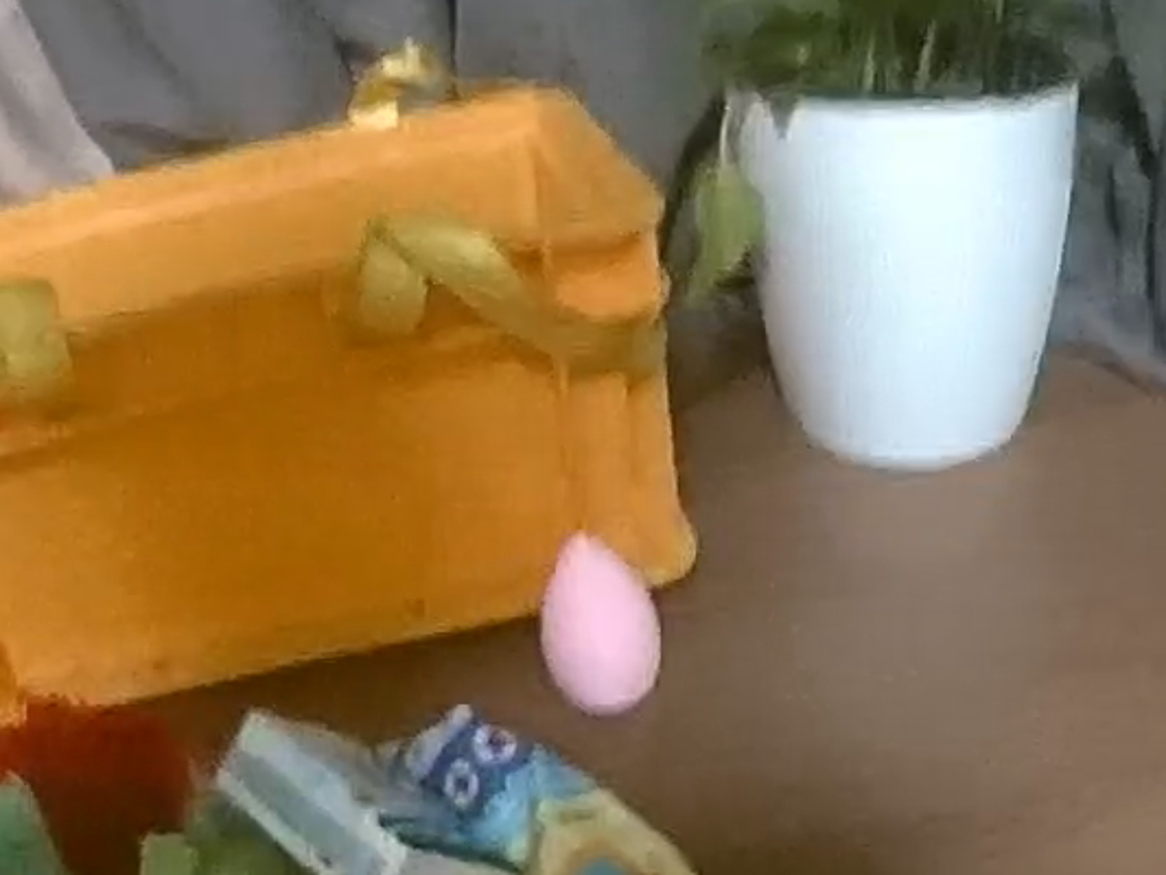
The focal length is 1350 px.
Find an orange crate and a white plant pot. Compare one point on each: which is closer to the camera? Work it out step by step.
Orange crate: at (243, 486), depth ≈ 42.2 cm
White plant pot: at (911, 219), depth ≈ 46.5 cm
Compare the depths: 42.2 < 46.5
Closer to the camera: orange crate
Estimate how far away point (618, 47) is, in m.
0.548
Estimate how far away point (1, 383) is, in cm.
36.7
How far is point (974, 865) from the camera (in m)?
0.366
